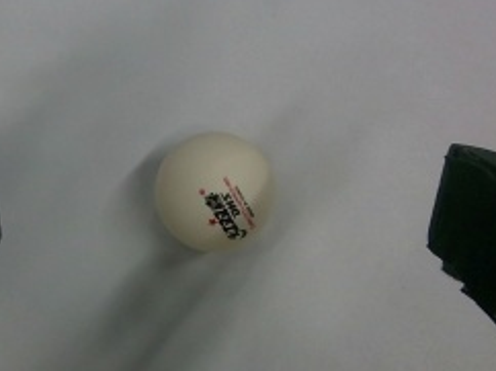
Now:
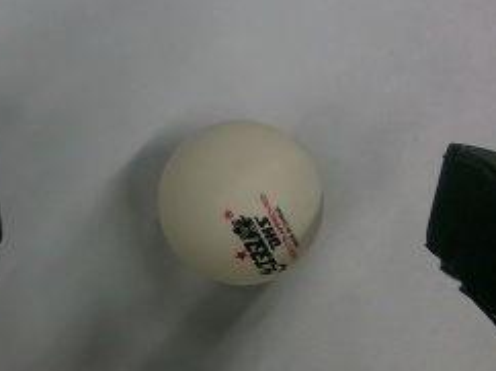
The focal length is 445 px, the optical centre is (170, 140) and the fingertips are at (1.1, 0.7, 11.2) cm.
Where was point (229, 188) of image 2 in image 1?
[201, 174]
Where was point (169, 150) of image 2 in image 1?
[162, 156]
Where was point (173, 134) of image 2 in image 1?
[166, 146]
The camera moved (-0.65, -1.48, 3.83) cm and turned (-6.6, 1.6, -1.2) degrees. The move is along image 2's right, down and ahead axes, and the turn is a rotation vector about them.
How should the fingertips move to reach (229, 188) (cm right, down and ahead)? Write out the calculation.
Same point in image 1: (201, 174)
Lens distortion: small
Corrected for the turn = (201, 174) rotated by (6.6, -1.6, 1.2) degrees = (188, 123)
Disparity in y = 123 − 188 = -65 px
Pixels from centre = 123 − 140 = -17 px
Depth = (focal length × move down − pixels from centre × move ahead) / disparity = (445 × (-1.48) − (-17) × 3.83) / (-65) = (-658.6 − (-65.11)) / (-65) = -593.49 / (-65) = 9.1 cm
Right of the camera = (x − centre x) × depth / focal length = (229 − 170) × 9.1 / 445 = 1.2 cm
Down from the camera = (y − centre y) × depth / focal length = (188 − 140) × 9.1 / 445 = 1.0 cm
Offset = (right, down, depth) − fingertips = (1.2, 1.0, 9.1) − (1.1, 0.7, 11.2) = (0.1, 0.3, -2.1) cm
Would the fingertips close on that exact spot? yes
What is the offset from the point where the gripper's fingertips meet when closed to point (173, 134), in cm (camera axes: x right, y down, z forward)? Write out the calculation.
Same point in image 1: (166, 146)
Lens distortion: small
Corrected for the turn = (166, 146) rotated by (6.6, -1.6, 1.2) degrees = (154, 94)
Disparity in y = 94 − 134 = -40 px
Pixels from centre = 94 − 140 = -46 px
Depth = (focal length × move down − pixels from centre × move ahead) / disparity = (445 × (-1.48) − (-46) × 3.83) / (-40) = (-658.6 − (-176.18)) / (-40) = -482.42 / (-40) = 12.1 cm
Right of the camera = (x − centre x) × depth / focal length = (173 − 170) × 12.1 / 445 = 0.1 cm
Down from the camera = (y − centre y) × depth / focal length = (134 − 140) × 12.1 / 445 = -0.2 cm
Offset = (right, down, depth) − fingertips = (0.1, -0.2, 12.1) − (1.1, 0.7, 11.2) = (-1.0, -0.9, 0.9) cm
Would the fingertips close on that exact spot? maybe
